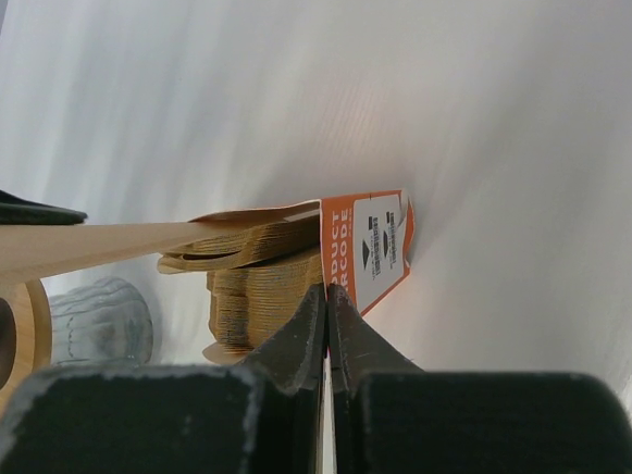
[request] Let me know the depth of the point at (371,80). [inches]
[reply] 11.6 in
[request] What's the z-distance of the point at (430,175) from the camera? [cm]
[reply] 26.4 cm
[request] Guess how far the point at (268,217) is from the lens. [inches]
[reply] 7.4 in
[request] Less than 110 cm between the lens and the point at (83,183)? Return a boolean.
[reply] true
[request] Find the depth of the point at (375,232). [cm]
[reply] 19.1 cm
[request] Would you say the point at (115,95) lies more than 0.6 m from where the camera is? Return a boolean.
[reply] false
